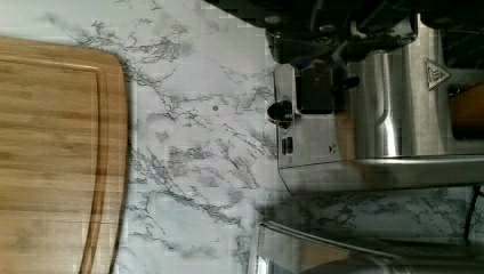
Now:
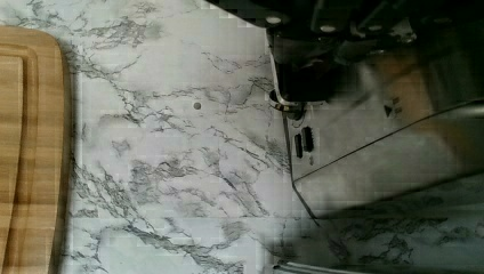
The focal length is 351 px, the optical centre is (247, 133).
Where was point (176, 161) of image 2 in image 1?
[199, 148]
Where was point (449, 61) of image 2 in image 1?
[359, 135]
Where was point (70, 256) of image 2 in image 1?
[129, 208]
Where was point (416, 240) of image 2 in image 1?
[359, 210]
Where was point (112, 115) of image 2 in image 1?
[156, 114]
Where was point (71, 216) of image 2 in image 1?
[129, 182]
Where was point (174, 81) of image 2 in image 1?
[199, 89]
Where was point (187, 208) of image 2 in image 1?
[206, 180]
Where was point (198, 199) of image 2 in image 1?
[213, 174]
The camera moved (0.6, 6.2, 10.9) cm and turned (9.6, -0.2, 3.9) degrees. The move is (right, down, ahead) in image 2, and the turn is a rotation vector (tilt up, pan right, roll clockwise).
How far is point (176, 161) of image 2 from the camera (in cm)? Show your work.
Match in image 1: (199, 148)
Lens distortion: small
Corrected for the turn = (199, 148) rotated by (-9.6, 0.2, -3.9) degrees = (202, 211)
Parallax in y = 211 - 161 = 50 px
Pixels from centre = 211 - 133 = 78 px
Depth = (focal length * move down - pixels from centre * move ahead) / parallax = (351 * 6.2 - 78 * 10.9) / 50 = (2176.2 - 850.2) / 50 = 1326 / 50 = 26.5 cm
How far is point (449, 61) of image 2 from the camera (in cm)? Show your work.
Match in image 1: (359, 135)
Lens distortion: small
Corrected for the turn = (359, 135) rotated by (-9.6, 0.2, -3.9) degrees = (364, 187)
Parallax in y = 187 - 61 = 126 px
Pixels from centre = 187 - 133 = 54 px
Depth = (focal length * move down - pixels from centre * move ahead) / parallax = (351 * 6.2 - 54 * 10.9) / 126 = (2176.2 - 588.6) / 126 = 1587.6 / 126 = 12.6 cm
